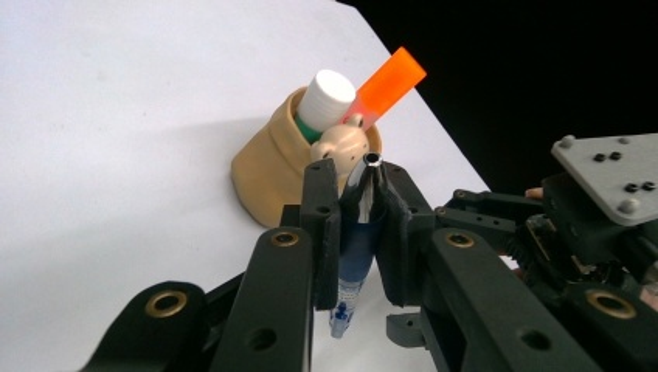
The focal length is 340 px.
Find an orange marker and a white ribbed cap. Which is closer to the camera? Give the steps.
Orange marker: pixel (401, 73), depth ≈ 20.9 cm
White ribbed cap: pixel (329, 95), depth ≈ 17.9 cm
Depths: 17.9 < 20.9
Answer: white ribbed cap
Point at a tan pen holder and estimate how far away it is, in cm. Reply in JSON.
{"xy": [270, 161], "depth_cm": 20.7}
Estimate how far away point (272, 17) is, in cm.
38.5
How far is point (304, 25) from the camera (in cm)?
41.8
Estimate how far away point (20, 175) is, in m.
0.170
